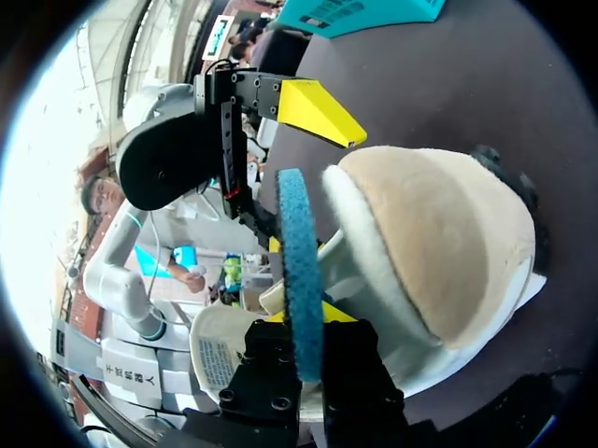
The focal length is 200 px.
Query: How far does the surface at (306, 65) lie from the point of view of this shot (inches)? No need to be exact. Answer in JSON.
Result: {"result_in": 17}
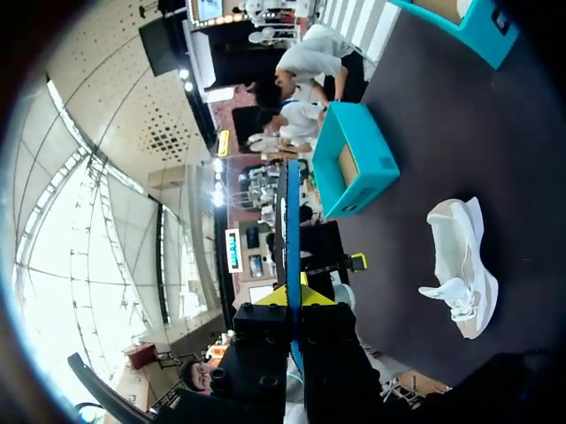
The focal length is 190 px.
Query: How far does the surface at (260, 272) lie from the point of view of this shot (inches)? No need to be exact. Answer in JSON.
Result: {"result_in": 275}
